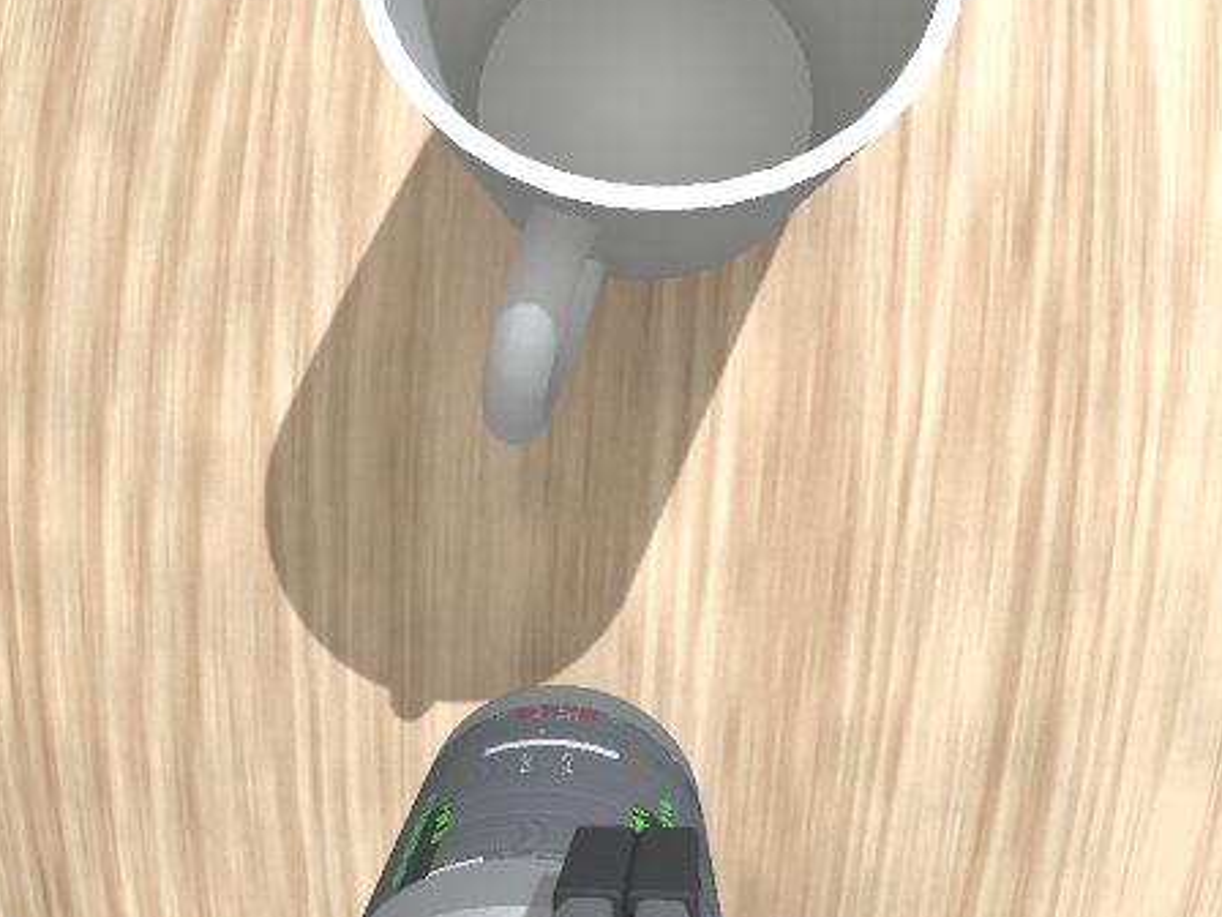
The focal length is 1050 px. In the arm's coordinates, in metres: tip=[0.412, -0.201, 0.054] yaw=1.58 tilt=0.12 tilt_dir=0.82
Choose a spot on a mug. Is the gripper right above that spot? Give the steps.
Mug: at (647, 61)
Going straight down, the gripper lands at: (631, 661)
Error right in the picture ≈ 0.004 m
Error up in the picture ≈ 0.140 m
Picture right, in the arm's axes = (cos(yaw), sin(yaw)) = (cos(1.58), sin(1.58)) = (-0.009, 1.000)
Picture up, in the arm's axes = (-sin(yaw), cos(yaw)) = (-1.000, -0.009)
Move = error right · picture right + error up · picture up = 0.004 · (-0.009, 1.000) + 0.140 · (-1.000, -0.009) = (-0.140, 0.003) m
Target = tip + move = (0.412, -0.201) + (-0.140, 0.003) = (0.272, -0.198) m
Distance to move = √((-0.140)² + 0.003²) = 0.140 m
Lined up (within 0.02 m)? 0.140 ≥ 0.02, so no
